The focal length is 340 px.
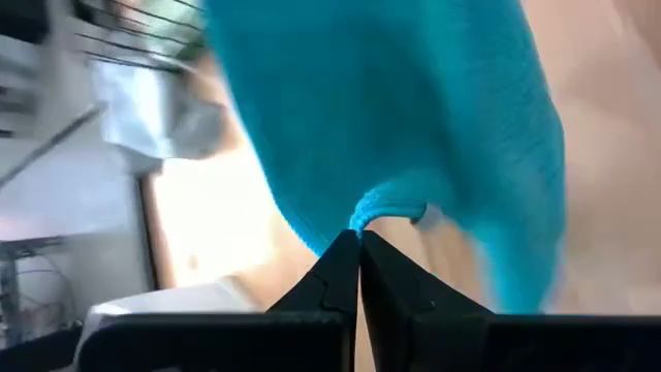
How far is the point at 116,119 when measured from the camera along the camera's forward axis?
51.0cm

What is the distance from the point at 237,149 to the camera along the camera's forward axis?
430mm

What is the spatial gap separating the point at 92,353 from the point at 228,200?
0.417 meters

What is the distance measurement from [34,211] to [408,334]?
347.4 centimetres

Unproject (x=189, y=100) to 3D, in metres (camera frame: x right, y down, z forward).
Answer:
(-0.200, -0.123, 0.464)

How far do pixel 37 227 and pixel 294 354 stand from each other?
3.431m

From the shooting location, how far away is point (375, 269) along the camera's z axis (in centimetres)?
8.0

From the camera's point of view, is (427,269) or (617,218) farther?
(427,269)

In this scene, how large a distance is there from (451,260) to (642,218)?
0.443 feet

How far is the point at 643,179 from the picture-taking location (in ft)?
0.753

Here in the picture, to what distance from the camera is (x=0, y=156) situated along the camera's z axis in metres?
2.938

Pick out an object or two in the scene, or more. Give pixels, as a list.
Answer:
- towel (402, 123)

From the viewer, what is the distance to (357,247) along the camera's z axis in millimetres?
90

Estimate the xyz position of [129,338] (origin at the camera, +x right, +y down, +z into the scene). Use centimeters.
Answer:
(-2.1, 1.5, 3.4)

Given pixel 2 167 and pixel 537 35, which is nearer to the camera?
pixel 537 35

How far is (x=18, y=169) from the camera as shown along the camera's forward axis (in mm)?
2813

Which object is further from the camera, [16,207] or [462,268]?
[16,207]

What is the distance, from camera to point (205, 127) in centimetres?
44.0
